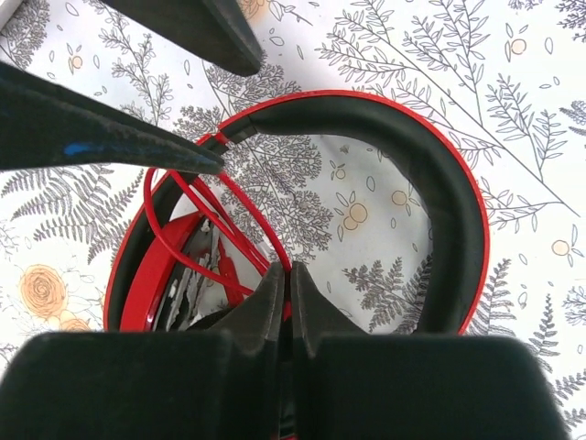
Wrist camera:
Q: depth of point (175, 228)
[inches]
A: Roughly 6.4in.
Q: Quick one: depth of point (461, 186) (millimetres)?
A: Maybe 169mm.
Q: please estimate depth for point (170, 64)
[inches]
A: The depth is 8.6in.
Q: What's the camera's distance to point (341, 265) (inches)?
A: Point (341, 265) sits about 8.4in away.
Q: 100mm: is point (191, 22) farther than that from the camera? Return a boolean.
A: false
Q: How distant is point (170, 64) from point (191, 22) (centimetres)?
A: 15.8cm
